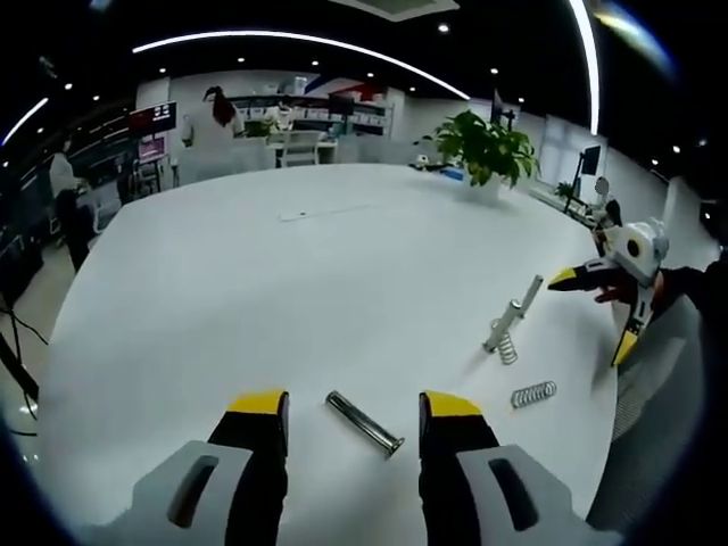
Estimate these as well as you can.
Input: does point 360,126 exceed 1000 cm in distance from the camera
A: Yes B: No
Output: B
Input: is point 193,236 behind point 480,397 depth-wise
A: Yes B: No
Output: A
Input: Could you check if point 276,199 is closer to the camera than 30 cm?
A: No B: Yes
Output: A
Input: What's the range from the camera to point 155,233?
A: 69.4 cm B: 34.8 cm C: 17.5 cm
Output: B
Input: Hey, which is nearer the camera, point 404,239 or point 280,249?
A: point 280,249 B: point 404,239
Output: A
